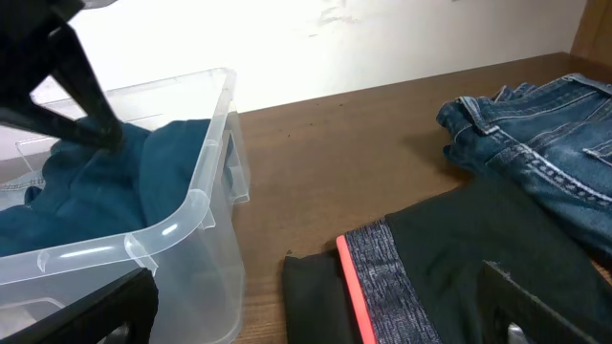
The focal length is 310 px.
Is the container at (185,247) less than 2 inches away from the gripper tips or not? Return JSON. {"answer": false}
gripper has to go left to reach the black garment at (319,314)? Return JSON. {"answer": false}
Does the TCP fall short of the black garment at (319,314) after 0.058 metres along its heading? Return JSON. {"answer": true}
